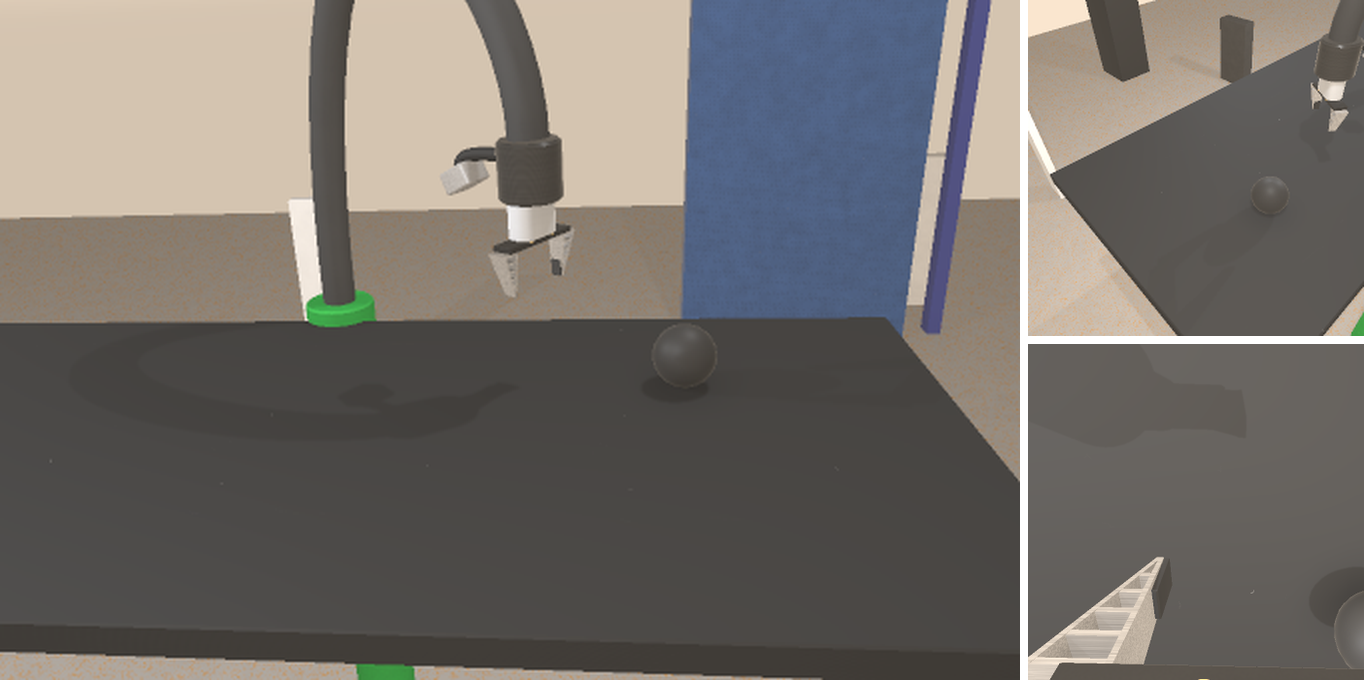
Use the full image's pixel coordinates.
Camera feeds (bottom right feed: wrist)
Given 20 inches, is the spot at pixel (1181,563) nearer the camera than that? Return a boolean.
Answer:
True
Could you work out the distance between the spot at pixel (1249,356) and the spot at pixel (1181,563)?
Answer:
About 6.1 inches
How far from the camera would you say the spot at pixel (1249,356) is?
Answer:
About 7.4 inches
